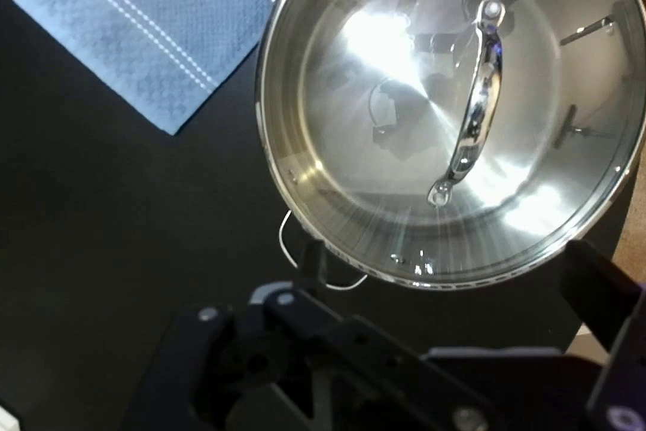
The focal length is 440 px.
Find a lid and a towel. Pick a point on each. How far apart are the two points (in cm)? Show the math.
Lid: at (453, 111), depth ≈ 39.0 cm
Towel: at (162, 48), depth ≈ 36.5 cm
Difference in the image plane ≈ 25.0 cm
Depth difference = 39.0 - 36.5 = 2.5 cm
Total distance = √(difference in the image plane² + depth difference²) = √(25.0² + 2.5²) = 25.1 cm
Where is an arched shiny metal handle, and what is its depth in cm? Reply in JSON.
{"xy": [487, 73], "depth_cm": 22.6}
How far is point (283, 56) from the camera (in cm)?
33.2
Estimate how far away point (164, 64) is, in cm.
36.9
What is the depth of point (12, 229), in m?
0.414
